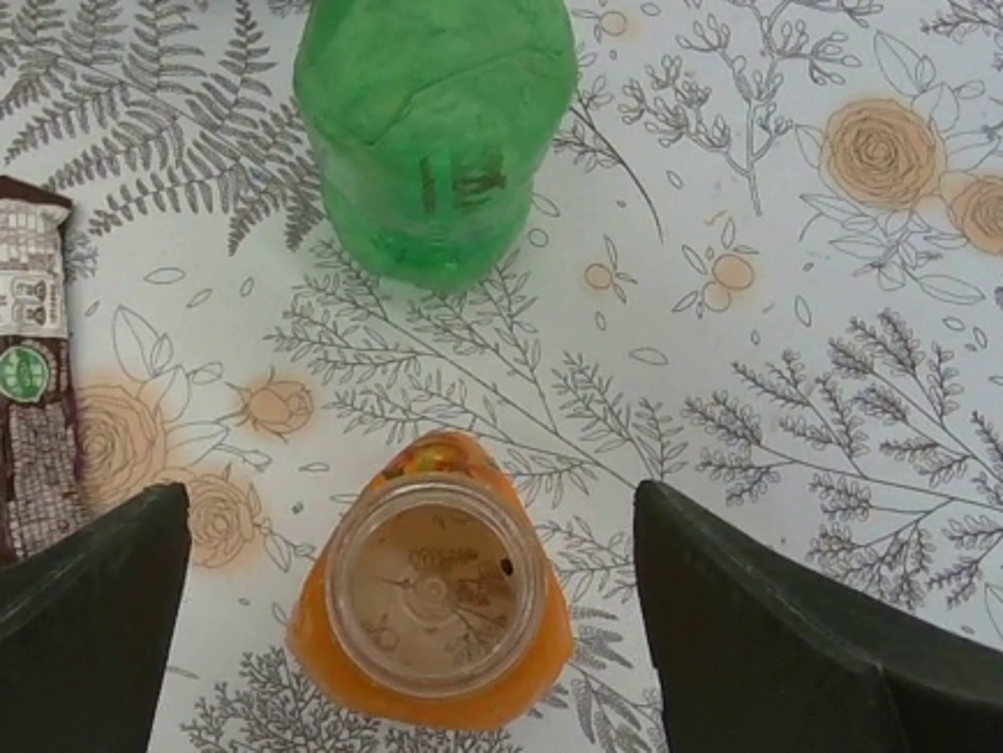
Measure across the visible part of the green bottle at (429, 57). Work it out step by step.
Real span ~ 5.6 cm
Opposite edges: (299, 57), (574, 57)
Span in the image = 574 - 299 = 275 px
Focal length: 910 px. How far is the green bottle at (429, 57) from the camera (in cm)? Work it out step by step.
Distance from the camera = focal length * real span / span in the image = 910 * 5.6 / 275 = 18.5 cm
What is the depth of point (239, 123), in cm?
29.4
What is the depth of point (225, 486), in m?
0.269
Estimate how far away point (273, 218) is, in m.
0.287
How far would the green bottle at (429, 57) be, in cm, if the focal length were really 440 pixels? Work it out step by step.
Distance from the camera = focal length * real span / span in the image = 440 * 5.6 / 275 = 9.0 cm
